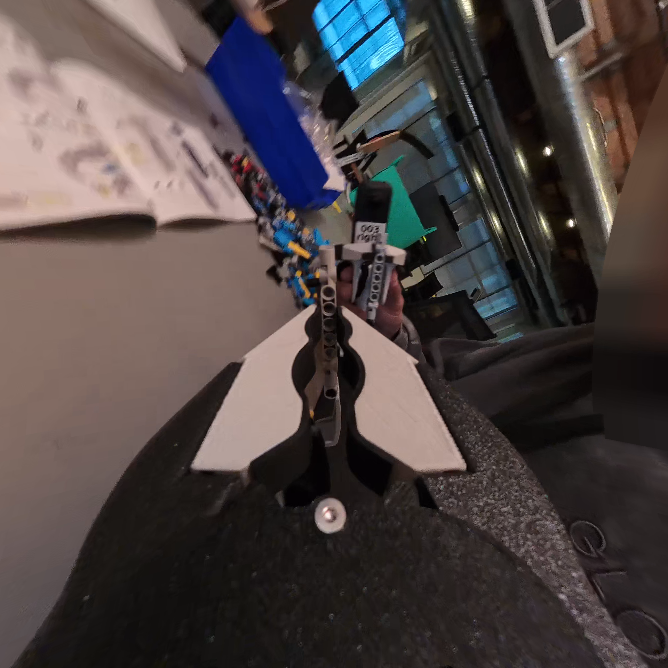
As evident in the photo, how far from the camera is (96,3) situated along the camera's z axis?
296mm

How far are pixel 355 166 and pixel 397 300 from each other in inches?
110.61

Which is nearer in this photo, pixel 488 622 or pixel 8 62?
pixel 488 622

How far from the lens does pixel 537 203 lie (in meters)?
4.365

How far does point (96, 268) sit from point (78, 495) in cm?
13.3

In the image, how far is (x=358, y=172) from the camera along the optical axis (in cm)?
268.3

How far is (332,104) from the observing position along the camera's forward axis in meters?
3.159

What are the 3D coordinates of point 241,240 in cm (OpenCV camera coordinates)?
(-11.6, -11.7, 35.1)

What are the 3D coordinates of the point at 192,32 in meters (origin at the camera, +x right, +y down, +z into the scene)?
(-0.260, -0.554, 0.515)

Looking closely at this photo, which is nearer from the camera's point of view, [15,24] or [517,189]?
[15,24]

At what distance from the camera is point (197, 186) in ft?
0.983

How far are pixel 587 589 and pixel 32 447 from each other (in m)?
0.191

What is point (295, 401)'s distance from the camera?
0.080 m

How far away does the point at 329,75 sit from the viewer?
4.937m

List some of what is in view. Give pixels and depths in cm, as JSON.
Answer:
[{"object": "open instruction booklet", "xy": [108, 155], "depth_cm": 20.5}, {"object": "blue bin", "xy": [267, 122], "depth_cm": 50.0}, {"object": "grey holed beam assembly", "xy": [328, 300], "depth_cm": 13.1}, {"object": "grey table", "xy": [126, 343], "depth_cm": 17.7}]

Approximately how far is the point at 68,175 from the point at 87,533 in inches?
7.86

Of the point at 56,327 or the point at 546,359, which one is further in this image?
the point at 546,359

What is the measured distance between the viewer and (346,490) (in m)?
0.274
